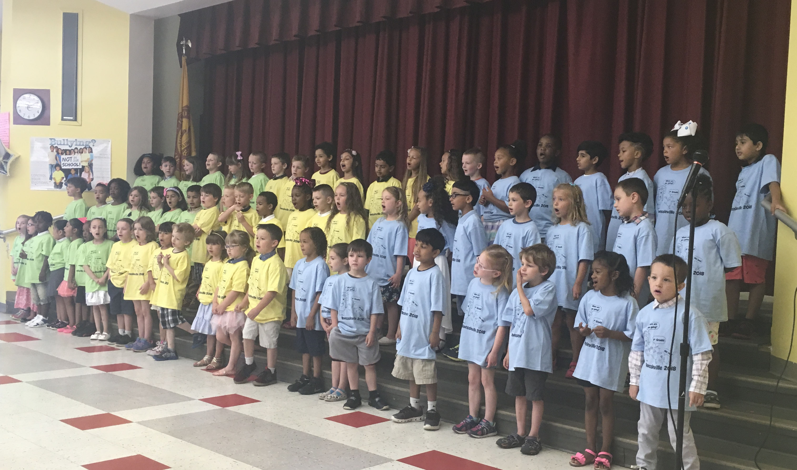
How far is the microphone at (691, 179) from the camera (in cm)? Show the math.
Edge pixels: (699, 149), (680, 207)
Physical size across the view ≈ 21.5 cm
Size in pixels = √((699 - 680)² + (207 - 149)²) = 61 px
Focal length ≈ 680 px
Depth = focal length × physical size / size in pixels = 680 × 21.5 / 61 = 239.7 cm
